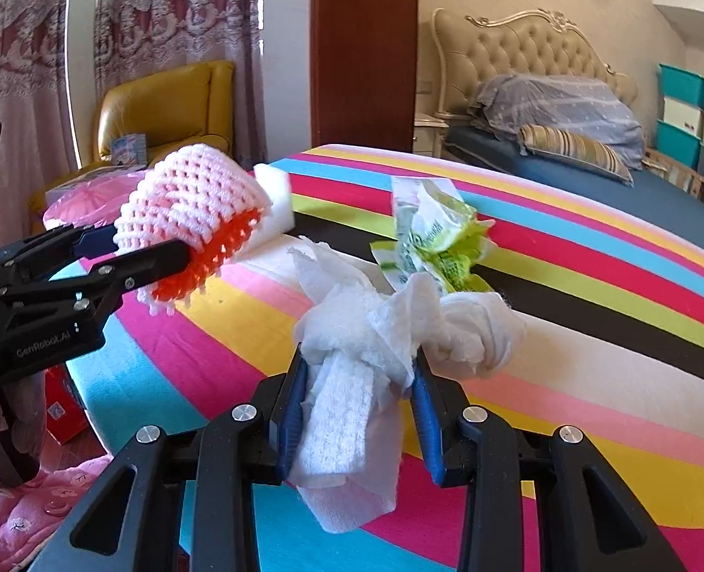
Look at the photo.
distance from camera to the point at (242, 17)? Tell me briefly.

Close to 120.1 cm.

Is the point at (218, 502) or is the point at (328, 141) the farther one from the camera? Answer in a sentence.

It's the point at (328, 141).

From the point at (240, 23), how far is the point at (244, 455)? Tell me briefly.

Somewhere around 193.3 cm.

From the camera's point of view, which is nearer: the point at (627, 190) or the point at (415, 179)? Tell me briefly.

Looks like the point at (415, 179).

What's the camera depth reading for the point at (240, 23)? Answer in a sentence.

I'd estimate 122.5 cm.

